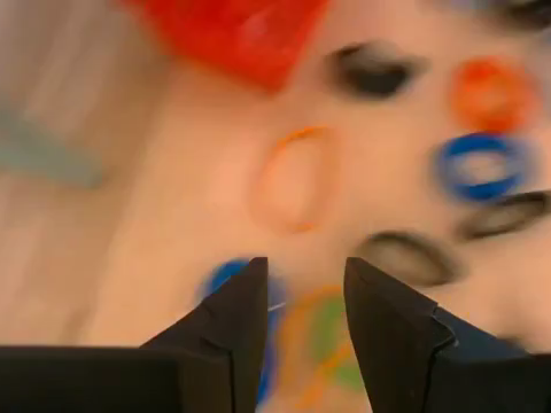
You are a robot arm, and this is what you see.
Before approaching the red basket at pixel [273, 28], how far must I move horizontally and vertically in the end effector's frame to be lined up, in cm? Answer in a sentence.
To line the gripper up with the red basket at pixel [273, 28] in its own frame, it should move 0.9cm to the left and 8.8cm up.

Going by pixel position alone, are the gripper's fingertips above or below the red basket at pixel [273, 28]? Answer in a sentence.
In the camera image, the gripper's fingertips are below the red basket at pixel [273, 28].

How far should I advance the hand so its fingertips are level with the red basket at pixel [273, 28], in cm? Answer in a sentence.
Depth-wise, along the approach, the red basket at pixel [273, 28] lies in front of the fingers by 19.9cm.

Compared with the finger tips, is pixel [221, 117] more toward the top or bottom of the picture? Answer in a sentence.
Pixel [221, 117] is nearer the top of the picture than the finger tips.

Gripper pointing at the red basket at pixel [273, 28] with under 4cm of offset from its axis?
Nope

